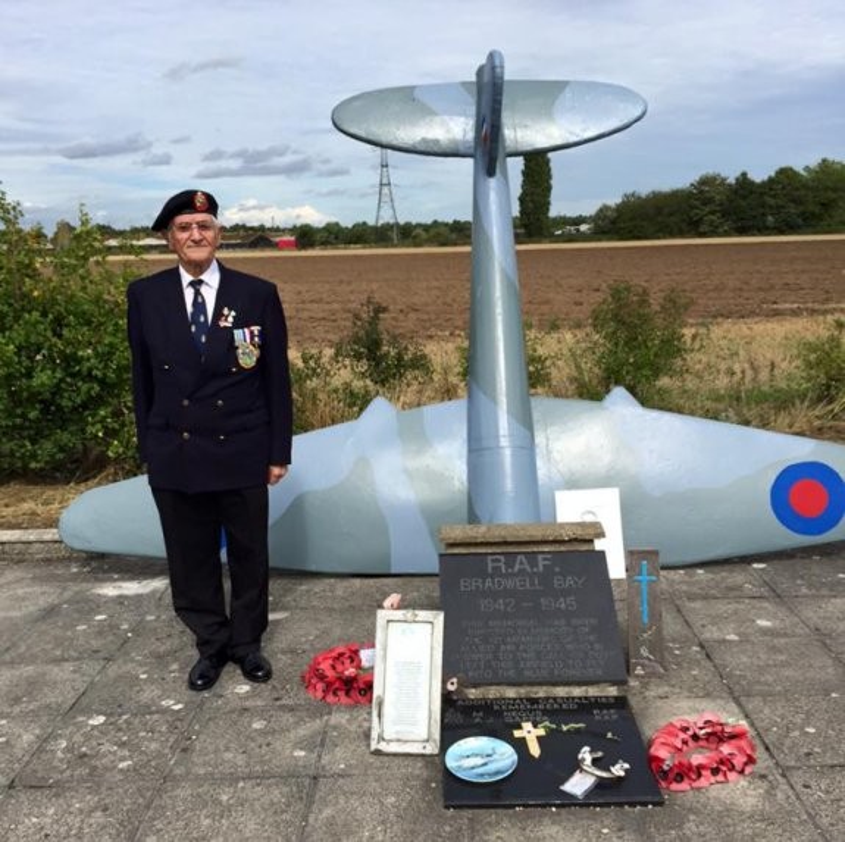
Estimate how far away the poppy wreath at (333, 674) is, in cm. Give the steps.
Edges: (303, 675), (372, 675)
Physical size: about 31.7 cm
Size in pixels = 372 - 303 = 69 px
Focal length: about 920 px
Depth = focal length * physical size / size in pixels = 920 * 31.7 / 69 = 422.7 cm
